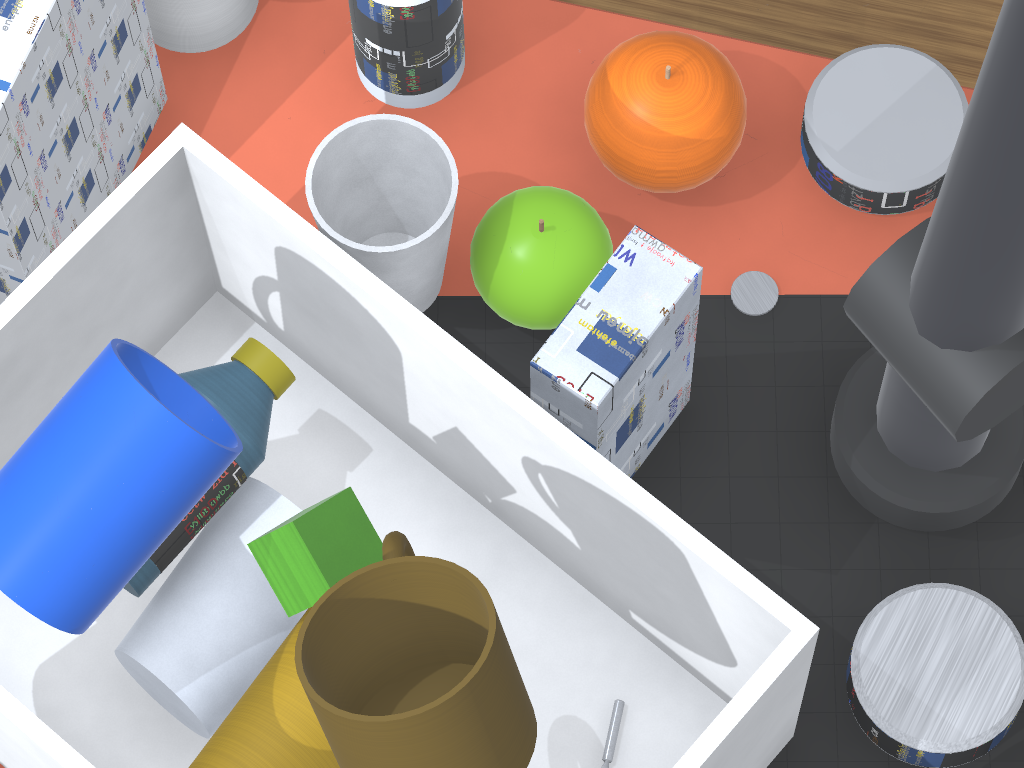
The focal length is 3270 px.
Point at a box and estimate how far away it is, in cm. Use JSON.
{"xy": [624, 352], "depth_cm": 148.3}
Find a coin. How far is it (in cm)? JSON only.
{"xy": [754, 293], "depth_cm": 167.1}
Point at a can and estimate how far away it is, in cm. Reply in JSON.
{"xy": [882, 128], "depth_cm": 167.0}
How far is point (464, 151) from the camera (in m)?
1.707
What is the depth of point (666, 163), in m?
1.641
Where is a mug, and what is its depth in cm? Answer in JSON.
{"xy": [408, 662], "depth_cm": 146.7}
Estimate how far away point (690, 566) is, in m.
1.461
